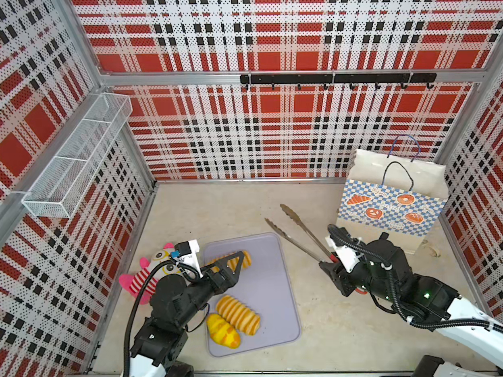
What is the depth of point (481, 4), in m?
0.778
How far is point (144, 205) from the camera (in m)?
1.220
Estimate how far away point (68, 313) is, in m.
0.794
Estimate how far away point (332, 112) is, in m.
1.043
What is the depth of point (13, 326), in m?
0.629
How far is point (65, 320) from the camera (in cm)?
78.3
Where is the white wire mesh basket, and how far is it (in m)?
(58, 192), 0.692 m
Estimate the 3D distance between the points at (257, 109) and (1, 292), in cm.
83.1
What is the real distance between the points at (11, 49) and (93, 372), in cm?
80.1
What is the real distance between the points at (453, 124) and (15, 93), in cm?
126.5
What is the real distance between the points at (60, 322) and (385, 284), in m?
0.805
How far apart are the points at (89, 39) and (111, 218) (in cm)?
54.1
